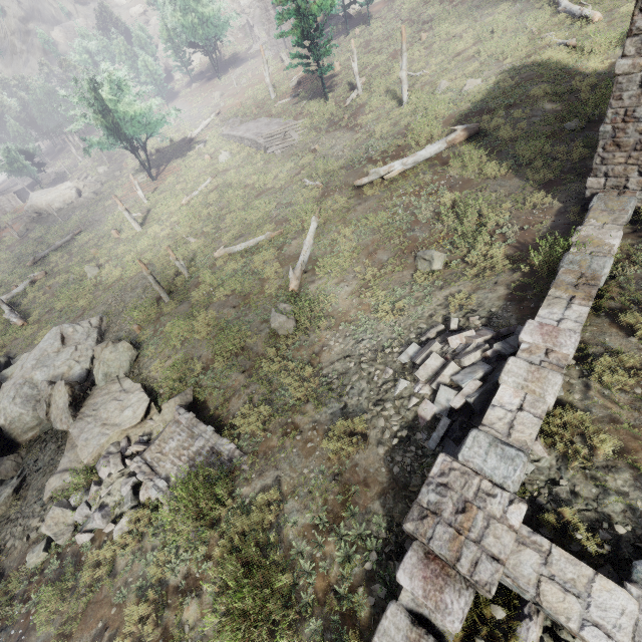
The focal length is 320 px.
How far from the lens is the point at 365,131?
20.1m

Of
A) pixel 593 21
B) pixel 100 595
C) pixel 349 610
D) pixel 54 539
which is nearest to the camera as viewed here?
pixel 349 610

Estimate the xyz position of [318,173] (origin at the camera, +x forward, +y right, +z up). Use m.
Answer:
(18.11, -0.14, 8.35)

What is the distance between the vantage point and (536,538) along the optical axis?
430 centimetres

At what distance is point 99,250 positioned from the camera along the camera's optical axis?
25312 mm

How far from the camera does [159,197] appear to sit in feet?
96.3

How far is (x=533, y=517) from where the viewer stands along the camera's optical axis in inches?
197

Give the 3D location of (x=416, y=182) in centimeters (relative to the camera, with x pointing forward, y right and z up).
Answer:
(1323, 395, 572)

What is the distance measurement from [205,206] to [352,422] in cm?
2131

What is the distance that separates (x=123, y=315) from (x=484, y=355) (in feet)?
56.6

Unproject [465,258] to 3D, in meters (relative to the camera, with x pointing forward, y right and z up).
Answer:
(9.81, 4.43, 1.92)

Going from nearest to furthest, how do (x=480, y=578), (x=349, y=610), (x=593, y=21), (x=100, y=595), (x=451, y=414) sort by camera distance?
1. (x=480, y=578)
2. (x=349, y=610)
3. (x=451, y=414)
4. (x=100, y=595)
5. (x=593, y=21)

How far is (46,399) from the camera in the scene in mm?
12414

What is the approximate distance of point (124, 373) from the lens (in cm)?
1300

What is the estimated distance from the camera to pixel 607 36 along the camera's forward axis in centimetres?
1358

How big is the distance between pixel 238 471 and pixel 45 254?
34035mm

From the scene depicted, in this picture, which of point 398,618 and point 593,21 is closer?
point 398,618

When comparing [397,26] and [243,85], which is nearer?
[397,26]

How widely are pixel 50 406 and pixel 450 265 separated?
609 inches

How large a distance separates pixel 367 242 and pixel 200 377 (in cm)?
799

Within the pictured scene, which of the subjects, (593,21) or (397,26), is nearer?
(593,21)

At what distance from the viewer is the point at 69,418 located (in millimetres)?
11742

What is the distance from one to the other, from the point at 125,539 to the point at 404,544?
6750mm
